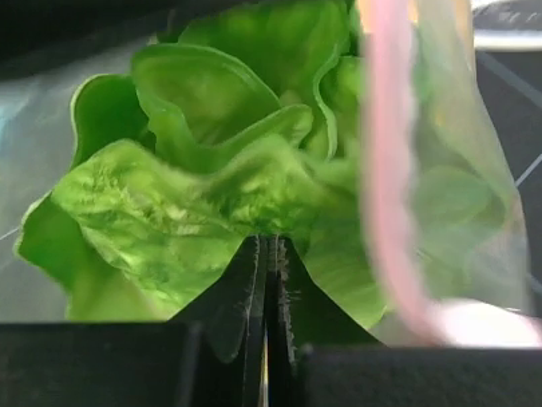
Depth of the point at (527,159) from the viewer?
~35.0 cm

How far is the point at (212,189) away from the point at (43,36)?
~7.0 cm

In this picture, how far from the camera is the point at (539,117)?
~35.8 cm

Distance of the point at (539,117) relative to the point at (150,263)?
~31.8 cm

